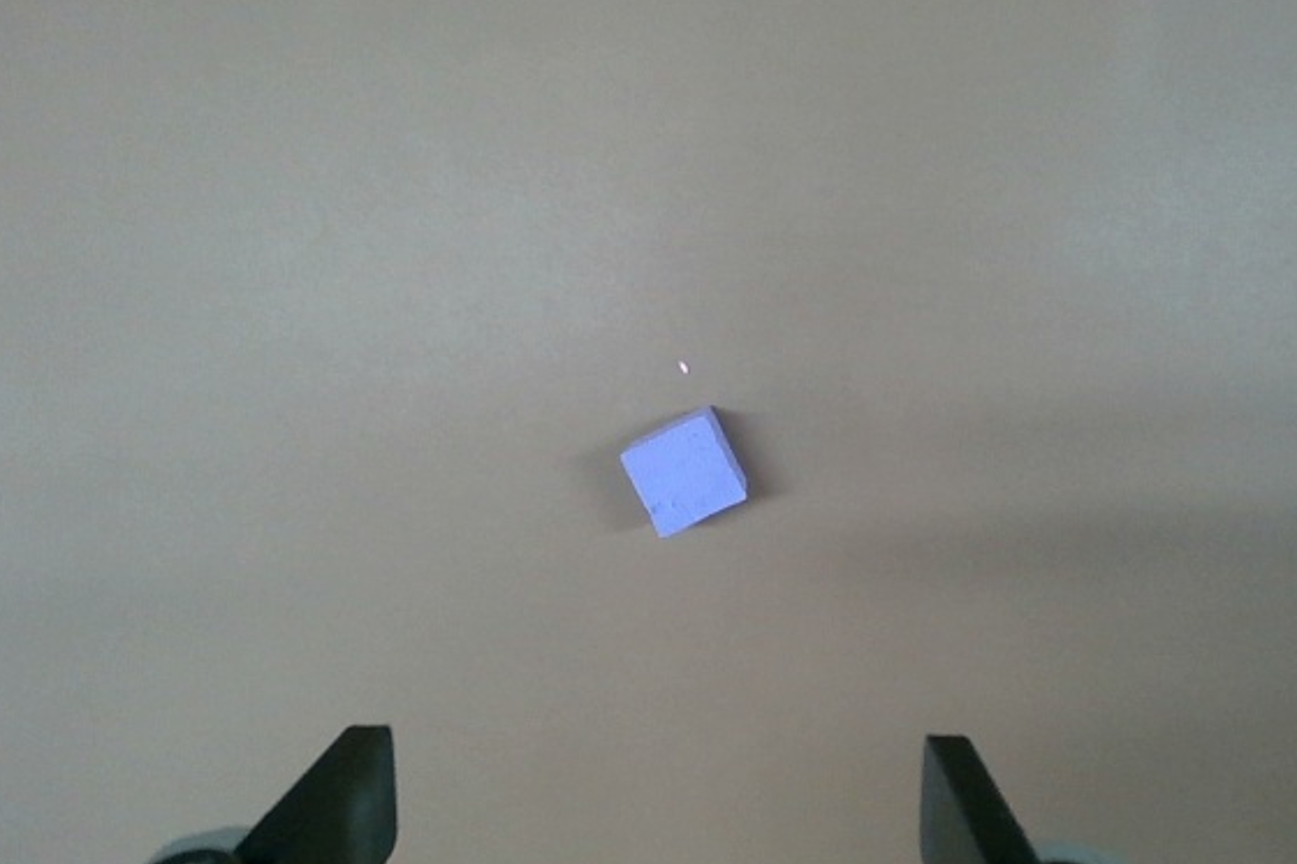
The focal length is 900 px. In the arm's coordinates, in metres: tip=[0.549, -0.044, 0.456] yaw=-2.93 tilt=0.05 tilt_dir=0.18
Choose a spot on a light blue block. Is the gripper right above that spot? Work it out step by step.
Light blue block: pixel (686, 471)
Where the gripper would land: (730, 483)
Error right in the image ≈ -0.028 m
Error up in the image ≈ 0.008 m
Image right, in the arm's axes = (cos(yaw), sin(yaw)) = (cos(-2.93), sin(-2.93)) = (-0.978, -0.210)
Image up, in the arm's axes = (-sin(yaw), cos(yaw)) = (0.210, -0.978)
Move = error right × image right + error up × image up = -0.028 × (-0.978, -0.210) + 0.008 × (0.210, -0.978) = (0.029, -0.002) m
Goal = tip + move = (0.549, -0.044) + (0.029, -0.002) = (0.578, -0.046) m
Distance to move = √(0.029² + (-0.002)²) = 0.029 m
Lined up (within 0.02 m)? 0.029 ≥ 0.02, so no
